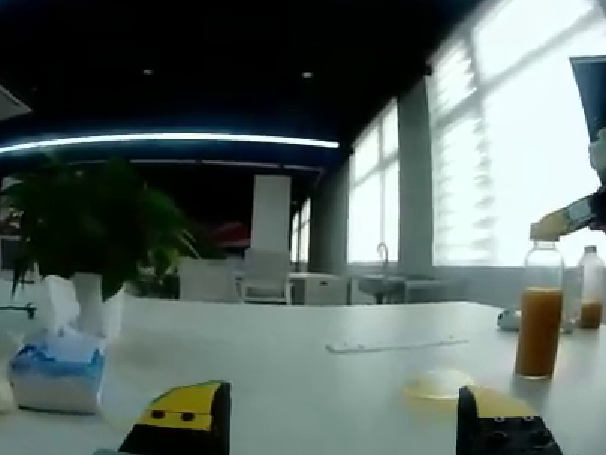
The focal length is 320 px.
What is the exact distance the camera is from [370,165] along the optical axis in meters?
3.880

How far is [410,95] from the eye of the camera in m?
2.752

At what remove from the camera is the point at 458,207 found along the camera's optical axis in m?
1.970

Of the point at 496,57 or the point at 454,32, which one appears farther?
the point at 454,32

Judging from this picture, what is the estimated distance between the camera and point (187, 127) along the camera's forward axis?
155.17 inches

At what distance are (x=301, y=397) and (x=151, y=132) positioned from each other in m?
4.277

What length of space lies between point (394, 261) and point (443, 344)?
8.082 ft

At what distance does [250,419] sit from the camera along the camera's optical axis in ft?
0.883

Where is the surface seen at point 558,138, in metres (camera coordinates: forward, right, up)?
(1.130, 1.230, 0.471)

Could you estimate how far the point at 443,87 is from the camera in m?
2.193

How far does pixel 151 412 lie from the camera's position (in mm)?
82

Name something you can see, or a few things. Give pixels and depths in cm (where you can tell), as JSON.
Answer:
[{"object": "flat yellowish Petri dish", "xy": [440, 386], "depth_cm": 34.2}, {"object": "white table", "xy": [325, 371], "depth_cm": 42.4}, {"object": "tissue box", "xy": [56, 371]}, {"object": "potted plant", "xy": [93, 229], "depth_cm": 37.5}]

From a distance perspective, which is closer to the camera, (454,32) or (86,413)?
(86,413)

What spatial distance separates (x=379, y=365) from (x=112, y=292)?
430 mm

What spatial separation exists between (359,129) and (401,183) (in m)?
1.567

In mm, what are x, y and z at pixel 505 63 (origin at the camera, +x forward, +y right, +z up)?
(1481, 1214, 1058)

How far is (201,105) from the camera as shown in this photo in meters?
3.482

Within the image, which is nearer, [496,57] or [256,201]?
[496,57]
